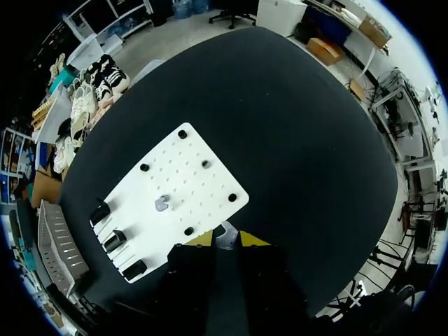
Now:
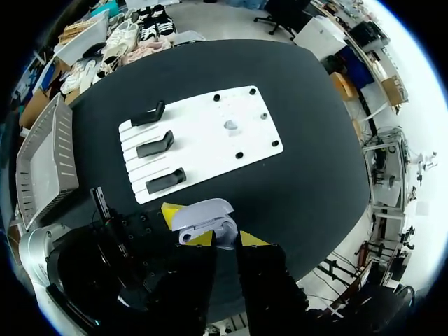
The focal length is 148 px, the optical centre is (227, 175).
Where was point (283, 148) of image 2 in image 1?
[249, 196]
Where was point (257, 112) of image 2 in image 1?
[197, 161]
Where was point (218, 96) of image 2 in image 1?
[144, 165]
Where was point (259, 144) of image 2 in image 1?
[211, 207]
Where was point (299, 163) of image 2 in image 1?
[282, 203]
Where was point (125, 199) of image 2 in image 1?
[119, 279]
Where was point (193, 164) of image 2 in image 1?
[150, 250]
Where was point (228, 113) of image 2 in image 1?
[163, 181]
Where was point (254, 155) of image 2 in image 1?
[208, 223]
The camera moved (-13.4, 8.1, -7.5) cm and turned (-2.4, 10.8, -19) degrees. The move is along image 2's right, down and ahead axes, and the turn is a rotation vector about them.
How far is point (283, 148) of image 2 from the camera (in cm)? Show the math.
Match in image 1: (249, 196)
Lens distortion: too large to triangulate
Depth ≈ 29.5 cm
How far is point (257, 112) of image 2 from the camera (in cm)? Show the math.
Match in image 1: (197, 161)
Lens distortion: too large to triangulate
Depth ≈ 27.7 cm
